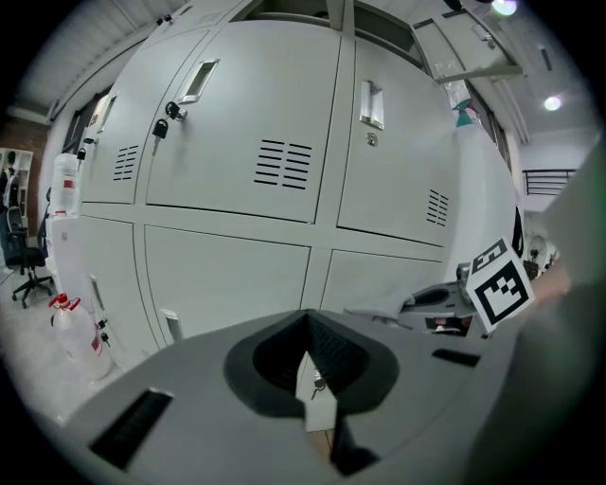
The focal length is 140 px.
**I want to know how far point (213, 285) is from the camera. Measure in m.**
0.180 m.

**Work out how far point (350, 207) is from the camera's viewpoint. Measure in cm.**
19.0 cm.

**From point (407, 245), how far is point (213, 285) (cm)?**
31.4 cm.

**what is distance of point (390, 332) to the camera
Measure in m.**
0.062 m.

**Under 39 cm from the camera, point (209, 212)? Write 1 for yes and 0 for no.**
1

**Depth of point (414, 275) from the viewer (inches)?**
8.9 in.

